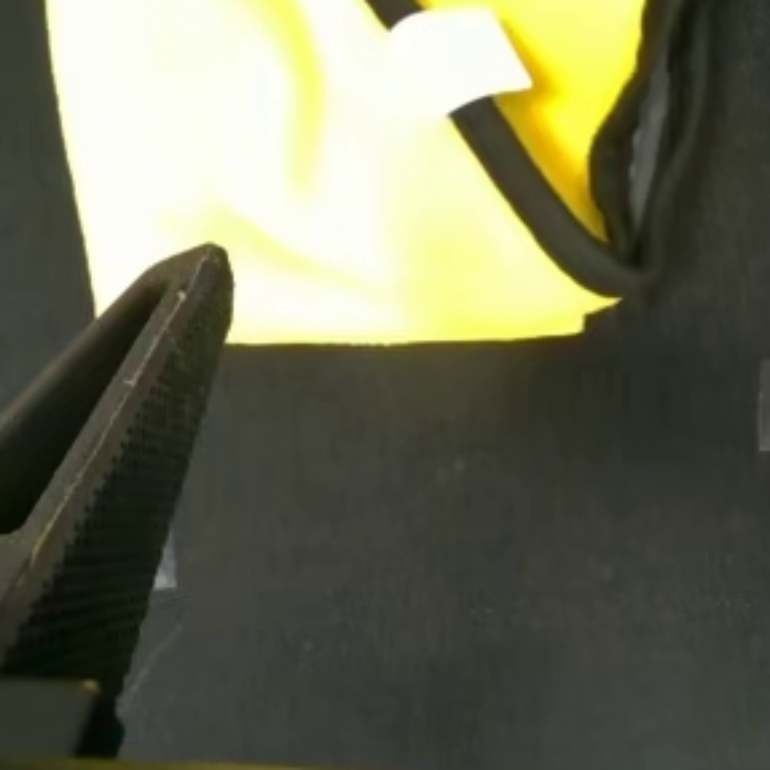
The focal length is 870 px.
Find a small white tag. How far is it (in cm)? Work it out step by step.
Position in the image: (454, 57)
Endpoints: (395, 75), (507, 39)
Apparent size = sqrt((507 - 395)^2 + (75 - 39)^2) = 118 px
Actual size ≈ 2.6 cm
Distance = focal length * actual size / apparent size = 870 * 2.6 / 118 = 19.2 cm
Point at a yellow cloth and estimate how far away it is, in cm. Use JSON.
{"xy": [253, 146], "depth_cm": 18.9}
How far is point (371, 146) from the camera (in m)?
0.191
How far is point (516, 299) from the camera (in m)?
0.188
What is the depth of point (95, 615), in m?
0.081
